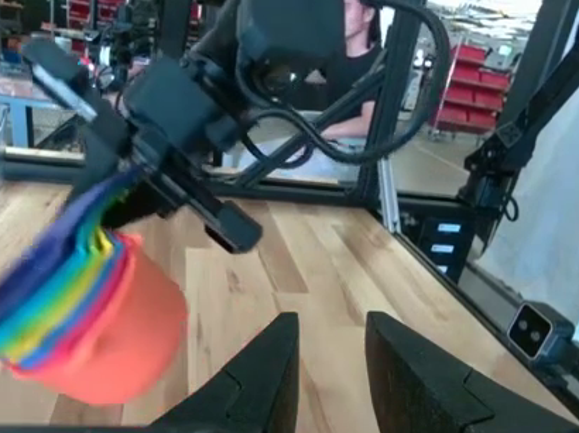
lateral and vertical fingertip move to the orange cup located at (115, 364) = 10.0 cm to the left, then 7.3 cm down
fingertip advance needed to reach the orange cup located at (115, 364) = 9.7 cm
